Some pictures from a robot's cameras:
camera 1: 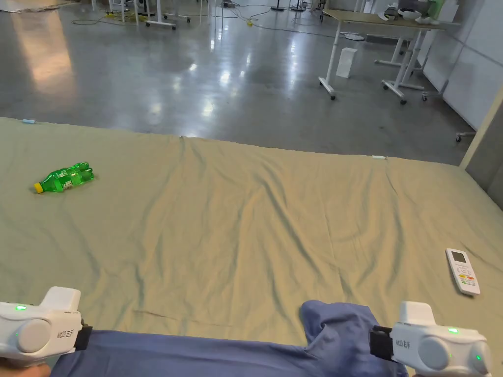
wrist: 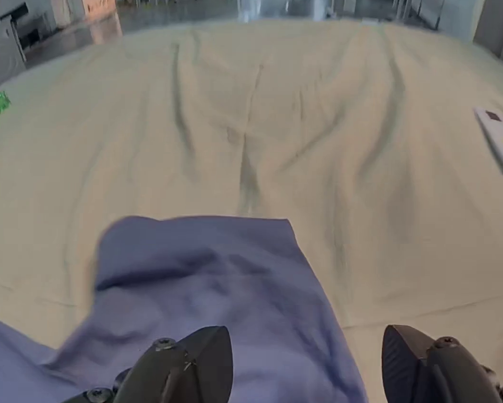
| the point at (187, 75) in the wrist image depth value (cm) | 40.2 |
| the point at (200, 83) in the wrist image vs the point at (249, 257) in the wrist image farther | point at (200, 83) in the wrist image |
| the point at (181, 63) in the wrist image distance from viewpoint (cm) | 44.3 |
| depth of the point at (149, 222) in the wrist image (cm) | 20.8 |
